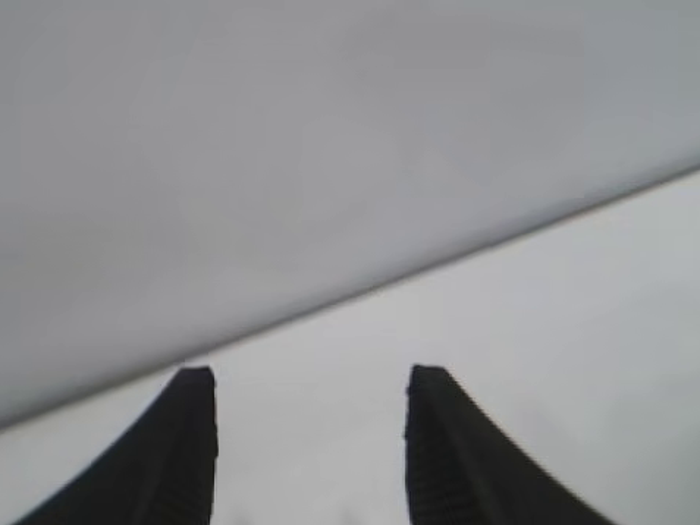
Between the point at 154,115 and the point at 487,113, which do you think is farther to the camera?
the point at 487,113

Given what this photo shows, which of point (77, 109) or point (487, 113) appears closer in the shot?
point (77, 109)

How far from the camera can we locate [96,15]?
0.592 feet

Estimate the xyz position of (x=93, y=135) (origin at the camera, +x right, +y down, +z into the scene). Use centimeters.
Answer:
(-7.3, -3.6, 21.2)

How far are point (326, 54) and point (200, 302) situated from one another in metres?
0.13

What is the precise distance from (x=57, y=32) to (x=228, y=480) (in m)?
0.18

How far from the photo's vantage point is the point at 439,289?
33.1 centimetres

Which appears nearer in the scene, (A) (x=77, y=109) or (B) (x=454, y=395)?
(B) (x=454, y=395)

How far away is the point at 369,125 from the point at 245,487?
14.4 centimetres

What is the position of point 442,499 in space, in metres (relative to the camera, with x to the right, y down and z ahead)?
(0.012, 0.031, 0.100)

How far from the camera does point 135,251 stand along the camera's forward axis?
0.869 feet

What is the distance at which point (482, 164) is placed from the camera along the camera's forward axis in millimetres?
304

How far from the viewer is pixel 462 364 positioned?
0.31 metres

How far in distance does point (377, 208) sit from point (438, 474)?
0.21 m

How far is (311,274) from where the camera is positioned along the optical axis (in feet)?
1.07

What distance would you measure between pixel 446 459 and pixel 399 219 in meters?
0.22

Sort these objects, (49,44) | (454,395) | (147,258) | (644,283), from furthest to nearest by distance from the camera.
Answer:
(644,283), (147,258), (49,44), (454,395)

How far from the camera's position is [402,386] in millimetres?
309

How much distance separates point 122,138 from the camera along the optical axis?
21.7 centimetres

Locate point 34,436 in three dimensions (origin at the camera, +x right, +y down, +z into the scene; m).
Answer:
(-0.127, 0.070, 0.302)

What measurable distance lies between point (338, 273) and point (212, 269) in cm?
6.3

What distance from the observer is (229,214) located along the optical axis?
0.27m

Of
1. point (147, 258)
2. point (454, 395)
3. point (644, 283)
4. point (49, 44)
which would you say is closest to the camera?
point (454, 395)
